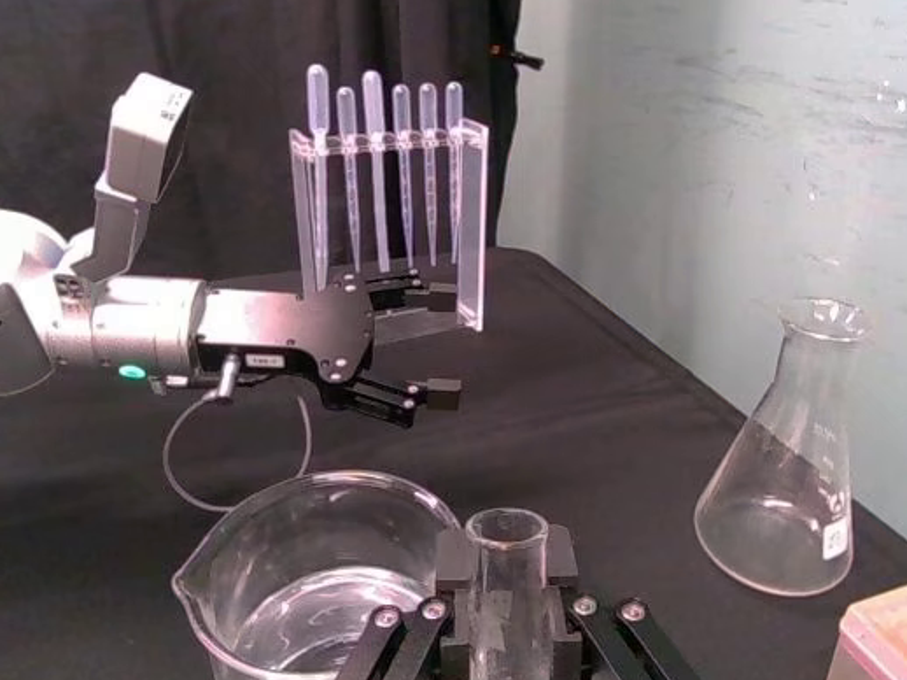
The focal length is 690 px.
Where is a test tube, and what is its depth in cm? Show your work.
Location: (508, 579)
Edges: (469, 600), (546, 598)
Size in pixels = sqrt((546 - 469)^2 + (600 - 598)^2) = 77 px
Physical size ≈ 1.7 cm
Distance = focal length * physical size / size in pixels = 690 * 1.7 / 77 = 15.2 cm
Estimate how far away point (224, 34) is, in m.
1.09
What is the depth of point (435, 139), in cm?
57.5
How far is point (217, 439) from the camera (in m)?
0.50
